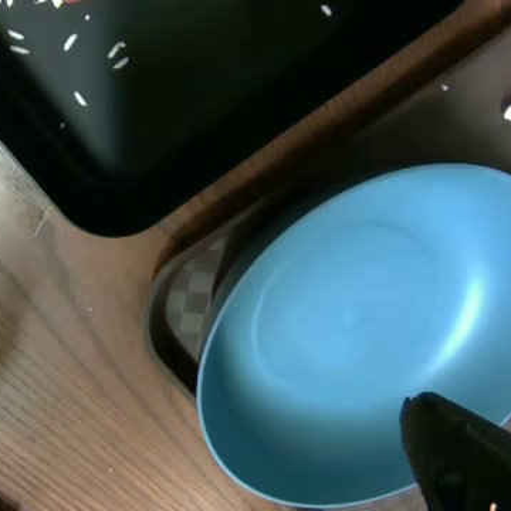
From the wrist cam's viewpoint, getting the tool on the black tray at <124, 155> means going up.
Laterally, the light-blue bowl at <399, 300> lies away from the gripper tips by 125 millimeters to the right.
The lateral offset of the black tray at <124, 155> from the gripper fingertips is 28 millimeters to the left.
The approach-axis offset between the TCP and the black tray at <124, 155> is 134 millimeters.
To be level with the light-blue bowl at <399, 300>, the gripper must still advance 161 millimeters.
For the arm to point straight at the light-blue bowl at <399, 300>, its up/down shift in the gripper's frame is 70 millimeters down.
